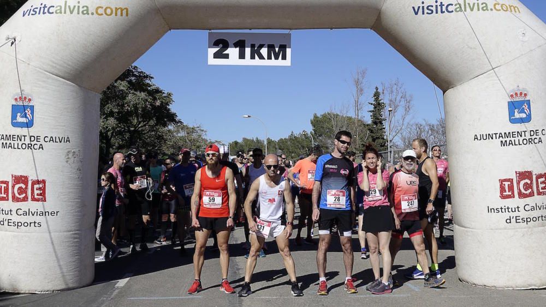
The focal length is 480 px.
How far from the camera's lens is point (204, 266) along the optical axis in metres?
7.99

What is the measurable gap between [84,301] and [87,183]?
1.58 metres

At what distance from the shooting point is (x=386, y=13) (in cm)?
663

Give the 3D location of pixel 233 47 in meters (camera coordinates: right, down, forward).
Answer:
(-0.58, -1.57, 7.11)

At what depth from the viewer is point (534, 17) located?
6.47 meters

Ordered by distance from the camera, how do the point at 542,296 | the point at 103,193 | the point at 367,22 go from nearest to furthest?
the point at 542,296, the point at 367,22, the point at 103,193

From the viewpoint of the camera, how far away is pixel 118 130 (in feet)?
98.5

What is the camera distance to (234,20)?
270 inches

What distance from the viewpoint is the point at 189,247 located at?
9938 millimetres

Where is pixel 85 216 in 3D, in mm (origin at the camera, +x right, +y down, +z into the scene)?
(-2549, 853, 6539)

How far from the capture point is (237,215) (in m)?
11.7

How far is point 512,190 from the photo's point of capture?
244 inches

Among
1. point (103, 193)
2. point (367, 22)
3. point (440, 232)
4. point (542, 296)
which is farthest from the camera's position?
point (440, 232)

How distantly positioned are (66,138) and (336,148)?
3574 mm

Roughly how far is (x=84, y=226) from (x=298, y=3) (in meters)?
4.22

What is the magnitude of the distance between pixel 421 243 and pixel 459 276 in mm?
808

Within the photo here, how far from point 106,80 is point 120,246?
4732mm

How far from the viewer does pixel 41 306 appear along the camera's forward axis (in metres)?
5.65

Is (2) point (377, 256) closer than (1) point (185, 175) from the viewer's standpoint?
Yes

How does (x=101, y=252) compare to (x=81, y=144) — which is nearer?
(x=81, y=144)

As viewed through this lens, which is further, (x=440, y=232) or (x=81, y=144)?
(x=440, y=232)

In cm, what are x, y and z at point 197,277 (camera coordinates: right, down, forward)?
(-99, 164, 634)

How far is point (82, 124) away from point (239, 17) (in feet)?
8.60
